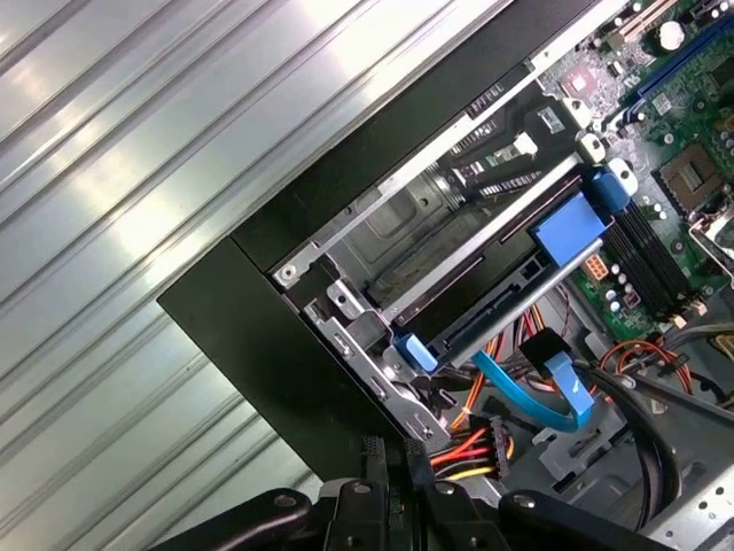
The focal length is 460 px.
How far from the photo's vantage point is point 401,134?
162 mm

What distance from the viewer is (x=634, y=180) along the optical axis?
18.8 cm

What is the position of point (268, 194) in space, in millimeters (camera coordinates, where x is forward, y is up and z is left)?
(330, 63, 71)

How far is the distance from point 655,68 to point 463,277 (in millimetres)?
270

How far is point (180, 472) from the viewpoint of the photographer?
0.341 m

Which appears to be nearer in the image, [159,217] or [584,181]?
[584,181]

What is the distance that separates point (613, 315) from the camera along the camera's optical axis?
34.5 cm

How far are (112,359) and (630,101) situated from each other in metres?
0.424

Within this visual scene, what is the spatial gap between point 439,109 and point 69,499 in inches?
14.81

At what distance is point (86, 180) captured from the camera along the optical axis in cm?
31.6

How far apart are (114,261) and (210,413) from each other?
13.2 cm

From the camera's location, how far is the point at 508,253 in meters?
0.192

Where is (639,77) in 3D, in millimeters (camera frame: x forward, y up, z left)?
(329, 150, -200)

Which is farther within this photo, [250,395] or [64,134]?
[64,134]

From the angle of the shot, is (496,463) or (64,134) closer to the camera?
(496,463)

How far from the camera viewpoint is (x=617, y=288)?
340 millimetres

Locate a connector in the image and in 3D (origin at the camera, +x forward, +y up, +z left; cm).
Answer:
[492, 436], at (17.6, -6.1, -4.9)

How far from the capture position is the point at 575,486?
0.350 m
